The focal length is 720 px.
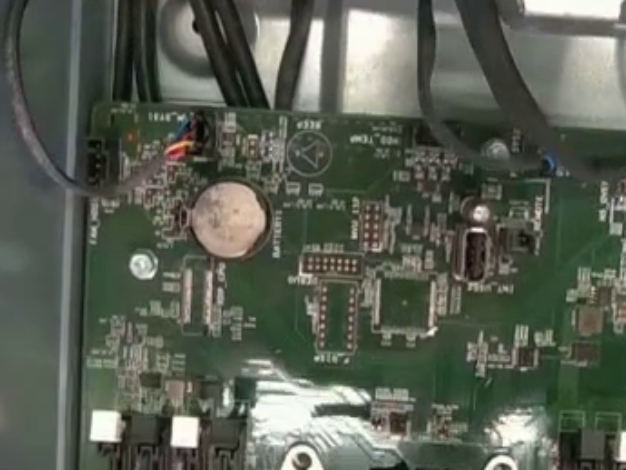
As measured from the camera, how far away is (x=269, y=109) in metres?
0.198

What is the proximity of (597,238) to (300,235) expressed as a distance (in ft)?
0.271

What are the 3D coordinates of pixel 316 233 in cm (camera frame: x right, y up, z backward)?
(0.1, 0.1, -19.9)

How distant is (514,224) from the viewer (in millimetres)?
195

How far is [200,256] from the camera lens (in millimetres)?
202

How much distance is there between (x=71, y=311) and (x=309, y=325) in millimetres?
65

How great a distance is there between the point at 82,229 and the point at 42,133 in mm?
34

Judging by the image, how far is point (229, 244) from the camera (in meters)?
0.195

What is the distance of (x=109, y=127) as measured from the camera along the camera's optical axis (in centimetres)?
20.1

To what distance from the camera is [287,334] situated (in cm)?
20.2

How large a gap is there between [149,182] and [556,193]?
112mm

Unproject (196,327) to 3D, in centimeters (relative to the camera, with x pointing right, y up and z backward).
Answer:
(-3.2, -2.6, -20.3)

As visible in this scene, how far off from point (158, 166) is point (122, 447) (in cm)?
7.5

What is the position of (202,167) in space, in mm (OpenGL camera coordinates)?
(-30, 18, -200)

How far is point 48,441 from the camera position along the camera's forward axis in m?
0.195

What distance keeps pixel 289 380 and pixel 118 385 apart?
4.8 centimetres

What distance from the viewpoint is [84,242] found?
0.671 feet

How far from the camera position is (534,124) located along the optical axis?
5.71 inches
